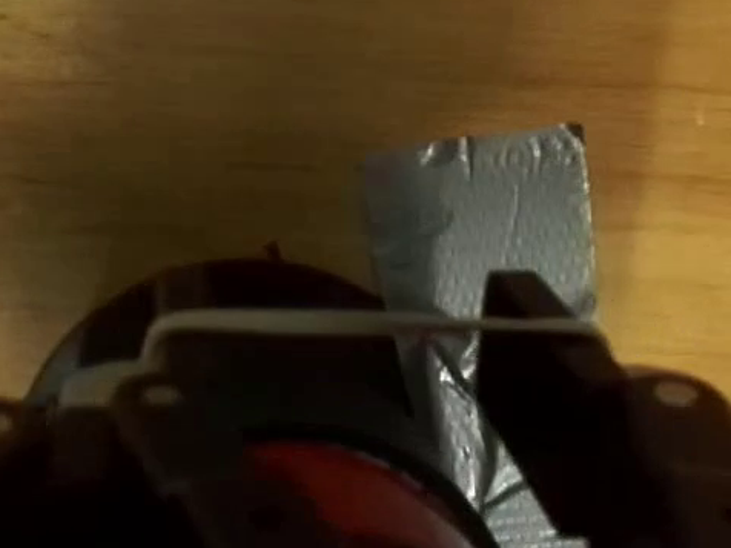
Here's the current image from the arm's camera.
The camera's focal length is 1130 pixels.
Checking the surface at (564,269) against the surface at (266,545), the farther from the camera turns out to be the surface at (564,269).
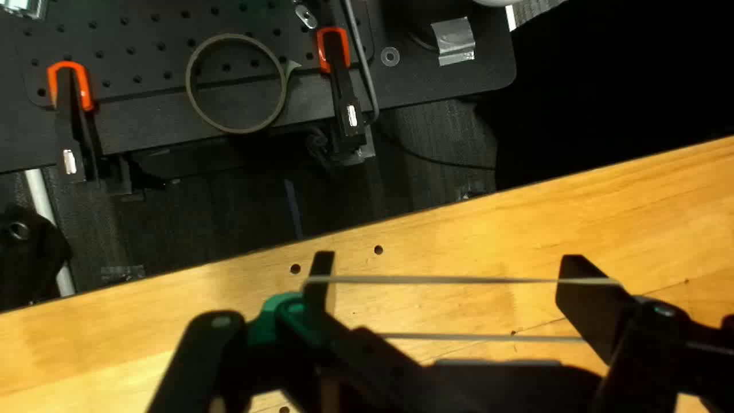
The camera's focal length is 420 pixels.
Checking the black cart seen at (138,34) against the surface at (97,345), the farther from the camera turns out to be the black cart seen at (138,34).
